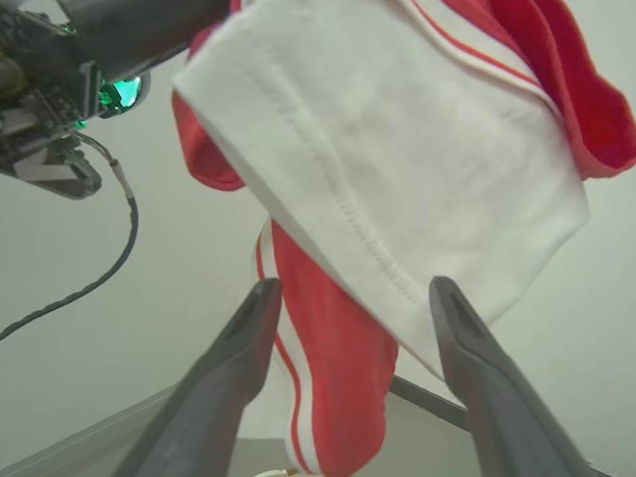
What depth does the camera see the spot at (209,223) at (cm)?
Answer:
76.1 cm or so.
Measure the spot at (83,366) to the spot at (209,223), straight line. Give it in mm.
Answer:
323 mm or so.
